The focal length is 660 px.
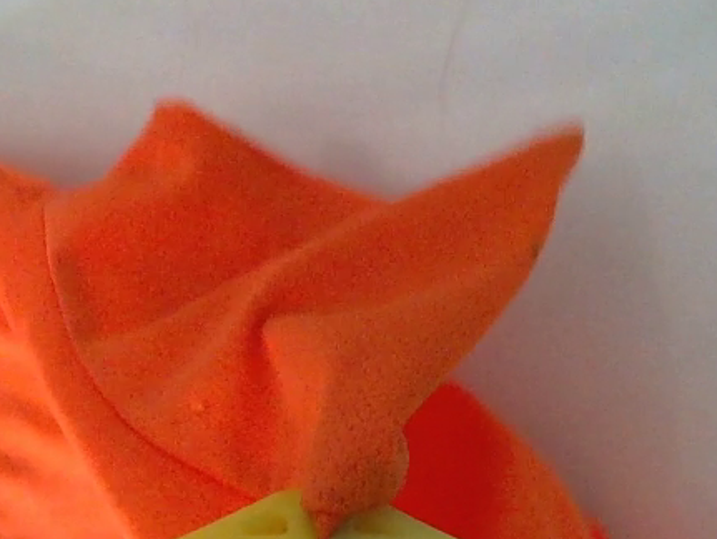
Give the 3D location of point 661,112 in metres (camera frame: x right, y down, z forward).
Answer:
(0.102, -0.053, 0.230)

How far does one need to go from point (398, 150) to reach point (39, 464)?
0.823 ft

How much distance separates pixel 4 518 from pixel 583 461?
0.31m

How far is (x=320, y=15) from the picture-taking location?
264 mm

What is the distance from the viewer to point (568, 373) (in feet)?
0.82

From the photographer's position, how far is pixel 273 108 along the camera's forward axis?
0.899 ft

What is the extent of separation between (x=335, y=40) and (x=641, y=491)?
208 millimetres

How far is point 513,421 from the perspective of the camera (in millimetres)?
257

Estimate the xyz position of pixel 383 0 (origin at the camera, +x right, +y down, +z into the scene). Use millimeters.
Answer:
(9, -103, 255)

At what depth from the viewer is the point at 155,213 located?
0.801 ft

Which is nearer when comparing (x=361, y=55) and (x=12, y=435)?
(x=361, y=55)

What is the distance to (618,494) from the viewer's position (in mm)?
247

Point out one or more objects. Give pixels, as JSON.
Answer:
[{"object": "orange t-shirt", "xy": [285, 325]}]

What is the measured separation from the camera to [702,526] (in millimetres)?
239

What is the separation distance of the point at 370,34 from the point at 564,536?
0.20m

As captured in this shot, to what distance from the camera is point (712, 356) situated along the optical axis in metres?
0.23

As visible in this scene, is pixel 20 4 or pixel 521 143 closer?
pixel 521 143

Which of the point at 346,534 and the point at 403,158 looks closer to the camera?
the point at 346,534
